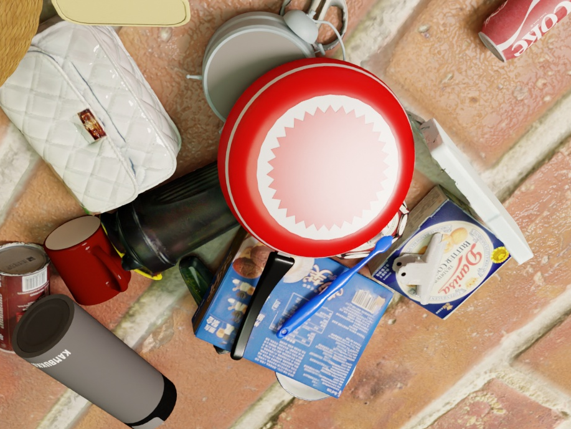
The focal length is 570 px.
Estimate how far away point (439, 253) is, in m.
0.745
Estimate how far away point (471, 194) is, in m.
0.635
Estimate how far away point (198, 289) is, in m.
0.726
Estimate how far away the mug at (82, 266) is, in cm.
67.5
